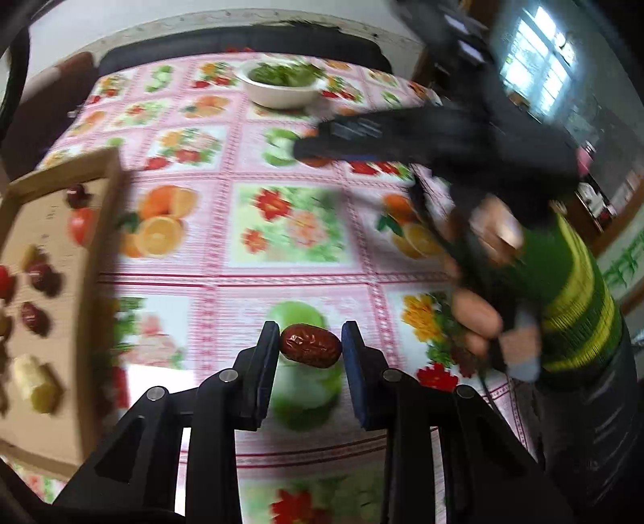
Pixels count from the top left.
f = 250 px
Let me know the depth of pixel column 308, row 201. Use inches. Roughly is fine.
9
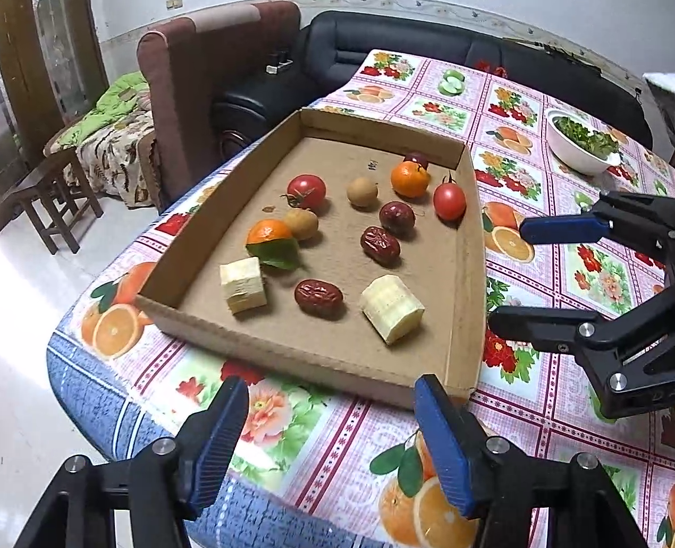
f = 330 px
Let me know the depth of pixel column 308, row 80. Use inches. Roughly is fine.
55
